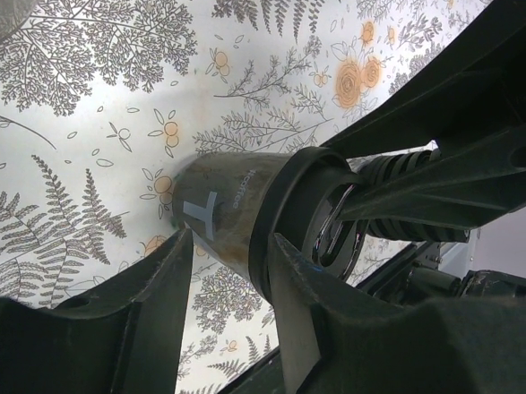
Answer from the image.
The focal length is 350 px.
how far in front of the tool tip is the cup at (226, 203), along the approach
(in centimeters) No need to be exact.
3 cm
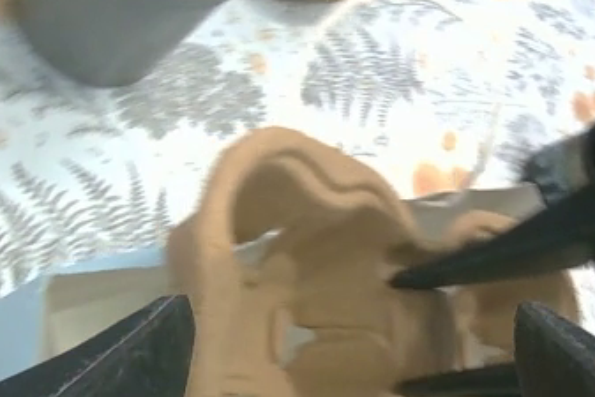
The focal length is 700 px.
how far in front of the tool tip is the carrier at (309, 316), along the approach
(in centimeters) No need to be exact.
5 cm
